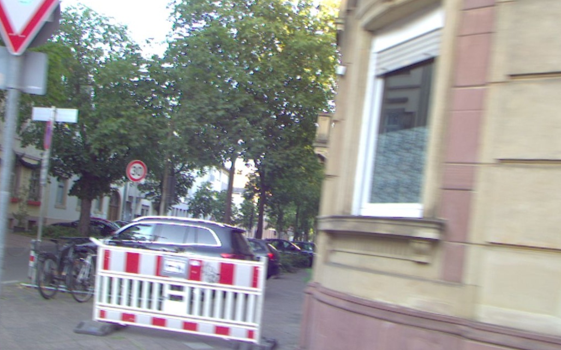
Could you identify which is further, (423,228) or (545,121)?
(423,228)

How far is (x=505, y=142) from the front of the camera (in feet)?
13.8

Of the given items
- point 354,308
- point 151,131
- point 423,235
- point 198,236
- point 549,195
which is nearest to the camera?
point 549,195

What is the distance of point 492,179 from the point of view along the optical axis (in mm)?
4296

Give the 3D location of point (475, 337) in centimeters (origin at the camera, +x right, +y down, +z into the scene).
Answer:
(145, 117, 403)

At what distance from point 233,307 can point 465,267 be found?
238 inches

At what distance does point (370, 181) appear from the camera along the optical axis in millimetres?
5651

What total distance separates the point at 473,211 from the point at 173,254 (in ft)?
20.0

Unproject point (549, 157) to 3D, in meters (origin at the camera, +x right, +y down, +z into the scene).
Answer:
(1.90, -0.10, 4.04)

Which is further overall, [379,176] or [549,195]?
[379,176]

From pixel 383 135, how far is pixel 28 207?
31447 mm

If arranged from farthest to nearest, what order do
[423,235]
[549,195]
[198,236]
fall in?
[198,236] > [423,235] > [549,195]

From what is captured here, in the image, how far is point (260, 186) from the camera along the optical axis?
41.4 metres

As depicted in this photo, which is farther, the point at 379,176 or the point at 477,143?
the point at 379,176

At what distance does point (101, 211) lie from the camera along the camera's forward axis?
4208cm

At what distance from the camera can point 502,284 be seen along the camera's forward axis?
404cm

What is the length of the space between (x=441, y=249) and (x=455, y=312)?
0.50m

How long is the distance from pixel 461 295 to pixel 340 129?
252 centimetres

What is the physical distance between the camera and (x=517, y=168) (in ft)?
13.6

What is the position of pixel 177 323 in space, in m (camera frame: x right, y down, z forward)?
(-1.24, 1.72, 6.26)

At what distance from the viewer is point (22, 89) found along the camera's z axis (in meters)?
4.13

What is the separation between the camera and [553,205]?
3985 mm

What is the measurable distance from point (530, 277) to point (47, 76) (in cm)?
392
